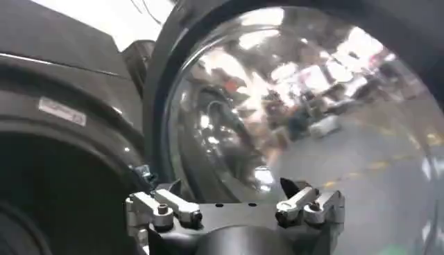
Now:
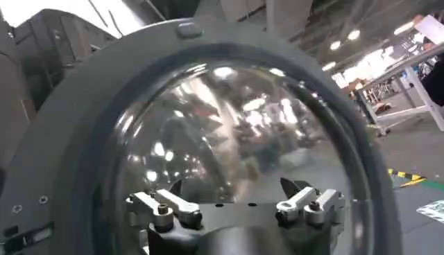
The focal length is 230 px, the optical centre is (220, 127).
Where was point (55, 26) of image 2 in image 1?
[141, 51]
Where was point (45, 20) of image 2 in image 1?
[133, 48]
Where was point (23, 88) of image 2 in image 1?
[138, 98]
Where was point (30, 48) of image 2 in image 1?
[128, 69]
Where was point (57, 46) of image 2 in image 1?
[142, 64]
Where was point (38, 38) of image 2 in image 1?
[131, 61]
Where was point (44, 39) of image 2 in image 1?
[134, 61]
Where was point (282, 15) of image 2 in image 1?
out of view
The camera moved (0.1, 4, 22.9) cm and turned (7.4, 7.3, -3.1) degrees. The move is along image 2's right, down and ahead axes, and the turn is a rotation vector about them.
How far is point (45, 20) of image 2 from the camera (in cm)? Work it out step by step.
In image 1: (133, 48)
Lens distortion: small
Corrected for the turn = (133, 48) rotated by (-7.4, -7.3, 3.1) degrees = (105, 71)
Parallax in x = 105 - 45 = 60 px
Pixels from centre = 105 - 220 = -115 px
Depth = (focal length * move right - pixels from centre * move ahead) / parallax = (230 * 0.1 - (-115) * 22.9) / 60 = (23 - (-2633.5)) / 60 = 2656.5 / 60 = 44.3 cm
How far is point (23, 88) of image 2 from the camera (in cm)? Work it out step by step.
In image 1: (138, 98)
Lens distortion: small
Corrected for the turn = (138, 98) rotated by (-7.4, -7.3, 3.1) degrees = (105, 122)
Parallax in x = 105 - 23 = 82 px
Pixels from centre = 105 - 220 = -115 px
Depth = (focal length * move right - pixels from centre * move ahead) / parallax = (230 * 0.1 - (-115) * 22.9) / 82 = (23 - (-2633.5)) / 82 = 2656.5 / 82 = 32.4 cm
